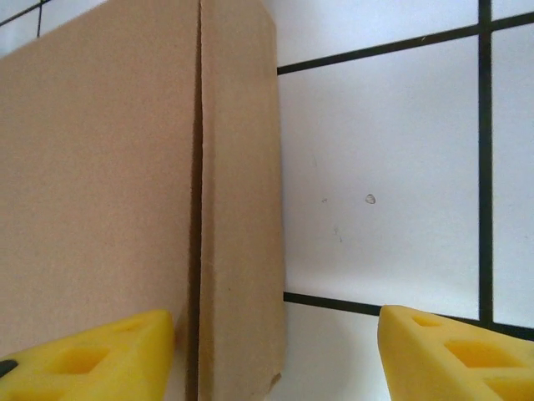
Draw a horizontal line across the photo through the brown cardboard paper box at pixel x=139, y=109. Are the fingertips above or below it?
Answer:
below
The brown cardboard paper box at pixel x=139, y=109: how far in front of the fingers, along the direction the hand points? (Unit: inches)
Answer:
2.0
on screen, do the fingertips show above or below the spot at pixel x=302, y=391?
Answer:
above
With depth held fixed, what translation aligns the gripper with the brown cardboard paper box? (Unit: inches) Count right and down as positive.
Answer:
(-1.9, -2.0)
